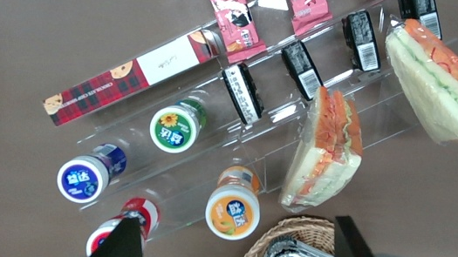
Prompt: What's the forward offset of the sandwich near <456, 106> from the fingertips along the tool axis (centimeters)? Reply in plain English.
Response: In the pointing direction, the distance still to close between the jaws and the sandwich near <456, 106> is 16.5cm.

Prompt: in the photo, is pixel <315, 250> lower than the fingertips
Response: Yes.

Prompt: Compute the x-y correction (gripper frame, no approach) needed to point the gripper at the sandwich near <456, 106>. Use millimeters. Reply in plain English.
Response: To center the sandwich near <456, 106> on the tool axis, the gripper moves 191mm to the right and 31mm up.

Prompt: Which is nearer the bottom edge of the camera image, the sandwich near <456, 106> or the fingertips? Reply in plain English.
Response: The fingertips are closer to the bottom edge than the sandwich near <456, 106>.

